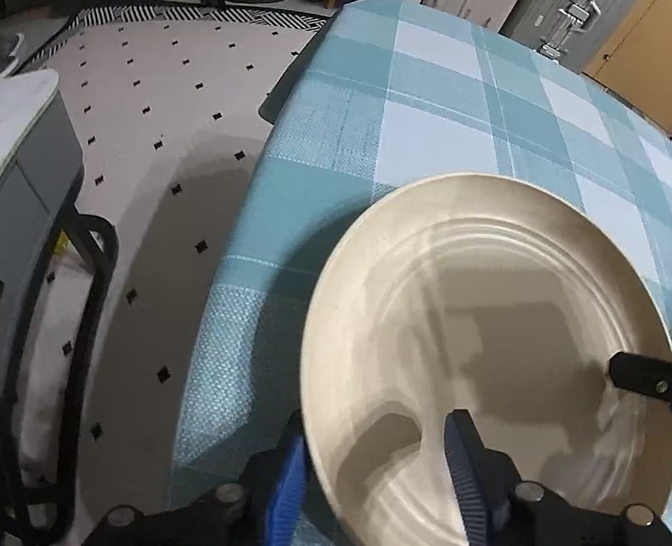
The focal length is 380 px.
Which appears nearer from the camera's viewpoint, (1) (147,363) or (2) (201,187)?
(1) (147,363)

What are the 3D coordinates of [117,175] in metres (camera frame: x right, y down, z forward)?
(-0.465, -0.218, 0.694)

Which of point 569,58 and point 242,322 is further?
point 569,58

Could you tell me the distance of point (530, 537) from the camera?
0.174 ft

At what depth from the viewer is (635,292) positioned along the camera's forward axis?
16.5cm

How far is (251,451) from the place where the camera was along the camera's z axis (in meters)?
0.12

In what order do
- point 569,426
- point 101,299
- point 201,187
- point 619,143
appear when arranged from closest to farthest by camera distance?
point 569,426 < point 619,143 < point 101,299 < point 201,187

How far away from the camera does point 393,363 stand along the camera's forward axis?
0.14m

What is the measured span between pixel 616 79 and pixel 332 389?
2.27 metres

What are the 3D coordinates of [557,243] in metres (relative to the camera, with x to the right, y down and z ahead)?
(0.118, -0.019, 0.180)

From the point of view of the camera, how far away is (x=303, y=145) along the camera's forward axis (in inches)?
7.59

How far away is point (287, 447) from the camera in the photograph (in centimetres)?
9.3

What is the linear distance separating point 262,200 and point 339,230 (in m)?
0.04

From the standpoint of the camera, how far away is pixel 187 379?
131mm

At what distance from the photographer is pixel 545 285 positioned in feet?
0.57

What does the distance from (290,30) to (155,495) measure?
1274 mm

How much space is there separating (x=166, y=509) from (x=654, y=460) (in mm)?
227
